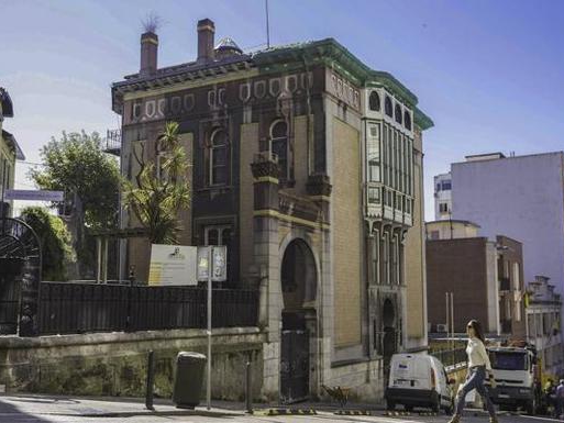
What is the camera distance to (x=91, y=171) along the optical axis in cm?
4196

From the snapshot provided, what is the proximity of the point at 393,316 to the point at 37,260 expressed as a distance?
20.6 metres

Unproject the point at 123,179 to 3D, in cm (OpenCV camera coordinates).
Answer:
(-628, -127, 2673)

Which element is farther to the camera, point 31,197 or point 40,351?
point 31,197

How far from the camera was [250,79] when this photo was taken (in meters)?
27.0

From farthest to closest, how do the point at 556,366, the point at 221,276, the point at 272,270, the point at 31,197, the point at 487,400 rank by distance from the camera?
the point at 556,366
the point at 31,197
the point at 272,270
the point at 221,276
the point at 487,400

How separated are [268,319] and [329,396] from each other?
15.3 ft

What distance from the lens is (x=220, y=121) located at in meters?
27.5

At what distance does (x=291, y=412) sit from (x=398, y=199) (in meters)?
16.8

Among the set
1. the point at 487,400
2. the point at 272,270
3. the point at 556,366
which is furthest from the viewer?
the point at 556,366

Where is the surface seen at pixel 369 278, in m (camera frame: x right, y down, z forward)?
(3.68, 2.81, 28.13)

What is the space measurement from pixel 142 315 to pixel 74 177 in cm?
2798

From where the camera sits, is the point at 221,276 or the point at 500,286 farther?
the point at 500,286

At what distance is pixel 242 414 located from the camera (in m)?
12.8

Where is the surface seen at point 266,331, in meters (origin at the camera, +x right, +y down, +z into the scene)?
(-0.47, 3.63, 20.39)

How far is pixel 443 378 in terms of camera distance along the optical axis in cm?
2210

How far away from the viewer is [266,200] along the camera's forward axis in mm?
20879

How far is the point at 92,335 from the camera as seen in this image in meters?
13.8

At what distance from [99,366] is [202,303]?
15.1 feet

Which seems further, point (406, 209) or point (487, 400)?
point (406, 209)

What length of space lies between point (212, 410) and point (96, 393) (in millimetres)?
2622

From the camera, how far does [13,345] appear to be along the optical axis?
12.0 metres

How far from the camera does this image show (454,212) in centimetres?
6881
